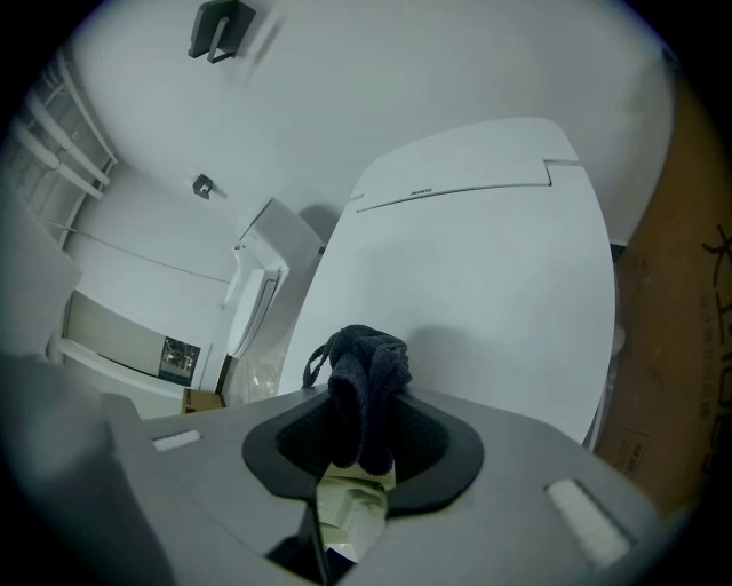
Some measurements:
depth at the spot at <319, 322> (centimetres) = 26.4
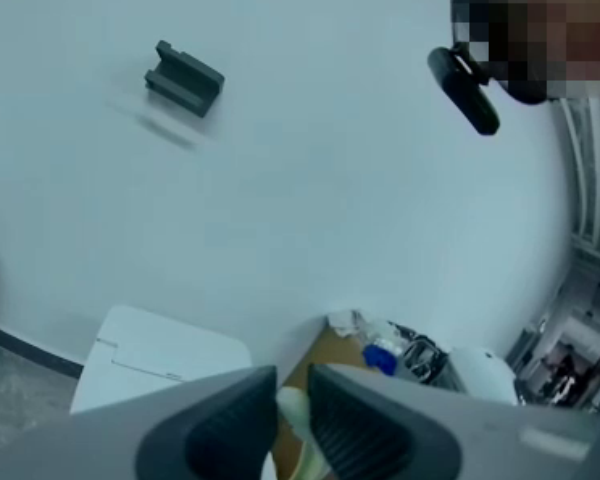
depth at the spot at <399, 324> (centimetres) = 110.9
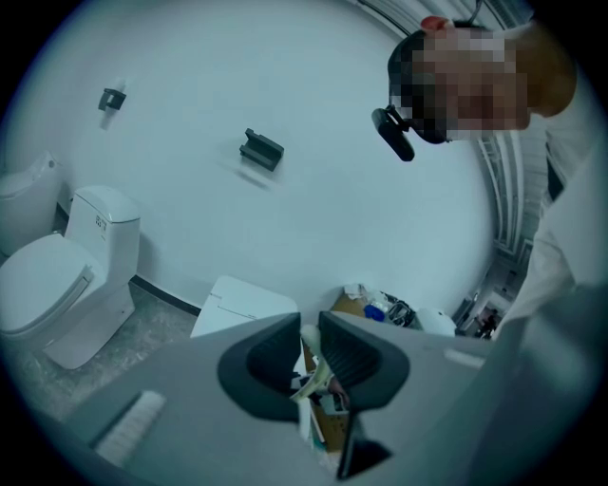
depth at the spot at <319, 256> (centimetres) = 80.3
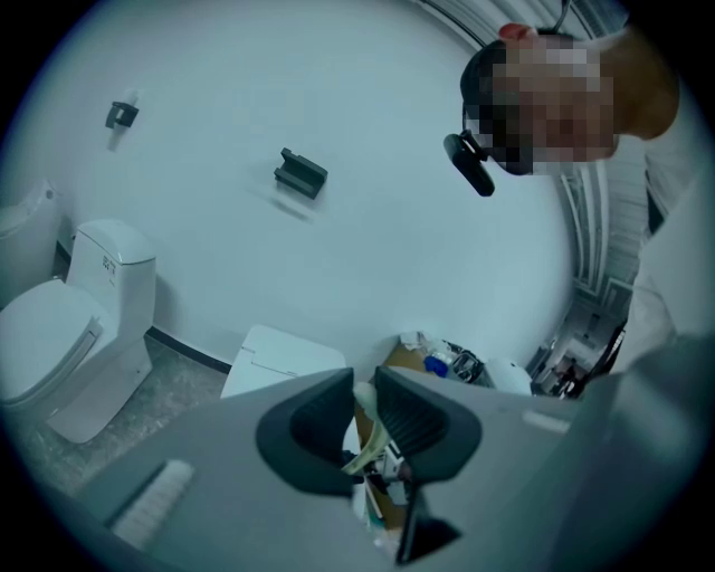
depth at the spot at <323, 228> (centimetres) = 64.5
